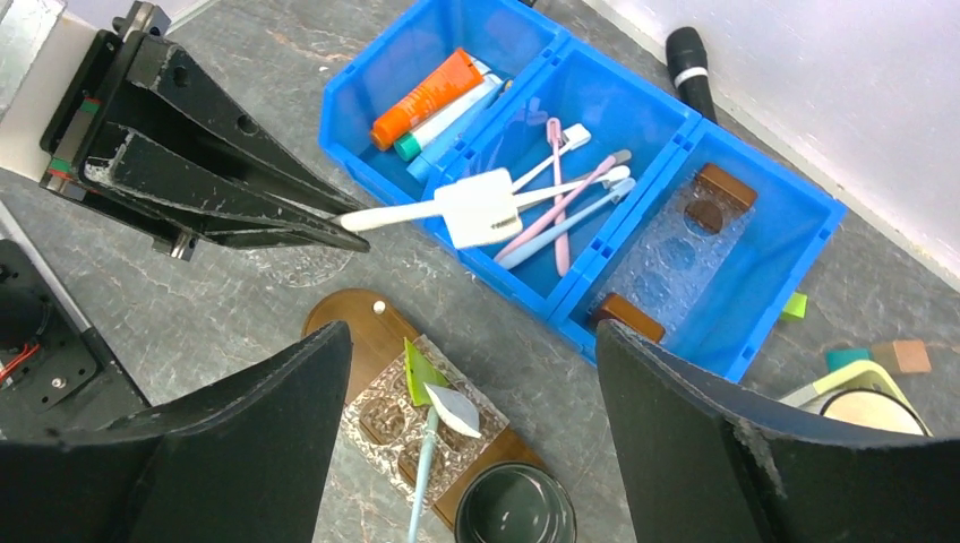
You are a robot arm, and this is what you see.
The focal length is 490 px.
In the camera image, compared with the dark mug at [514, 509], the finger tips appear higher.
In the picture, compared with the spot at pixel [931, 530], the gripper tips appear higher.
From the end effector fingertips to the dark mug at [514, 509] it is 13.3 in.
